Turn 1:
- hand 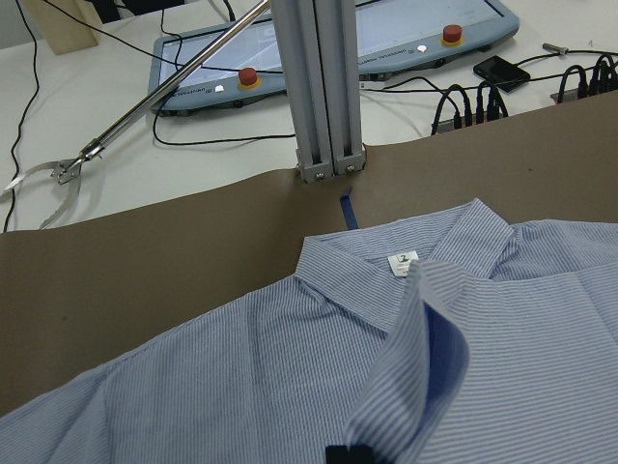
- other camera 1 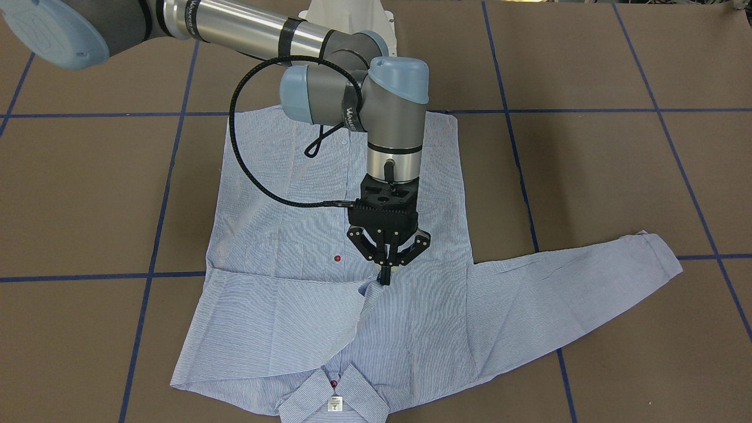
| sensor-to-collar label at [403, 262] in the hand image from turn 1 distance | 39.2 cm |
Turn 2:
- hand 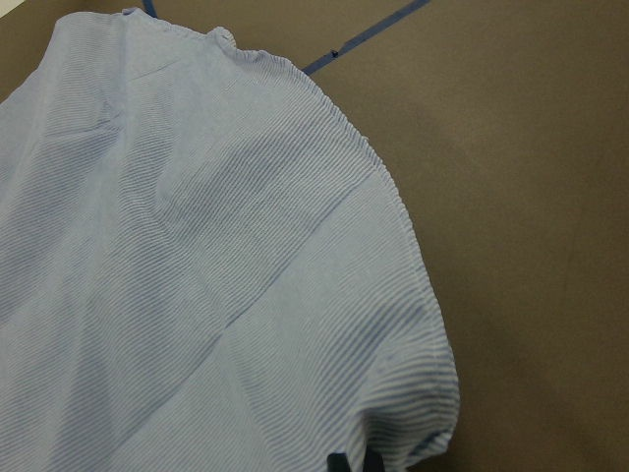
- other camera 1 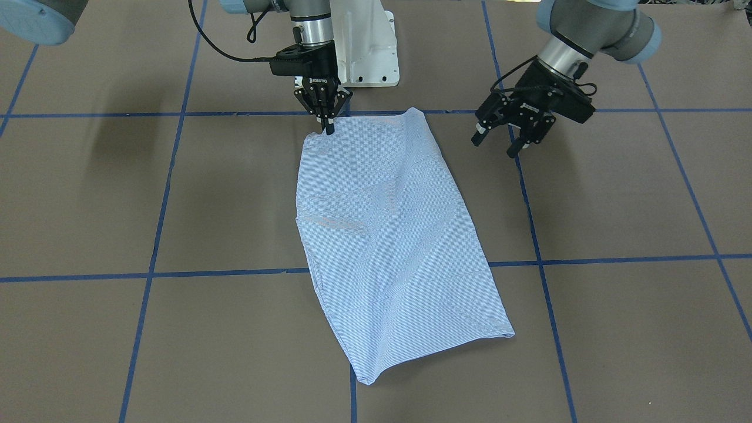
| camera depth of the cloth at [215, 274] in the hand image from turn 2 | 27.5 cm |
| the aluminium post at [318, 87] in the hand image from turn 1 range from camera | 37.6 cm |
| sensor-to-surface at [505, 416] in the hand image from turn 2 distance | 21.1 cm |
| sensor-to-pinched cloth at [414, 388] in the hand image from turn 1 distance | 16.9 cm |
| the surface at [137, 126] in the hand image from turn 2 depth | 34.7 cm |
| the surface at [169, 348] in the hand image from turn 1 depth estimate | 37.2 cm |
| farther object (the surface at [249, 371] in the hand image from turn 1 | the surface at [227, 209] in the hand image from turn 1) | the surface at [227, 209] in the hand image from turn 1 |
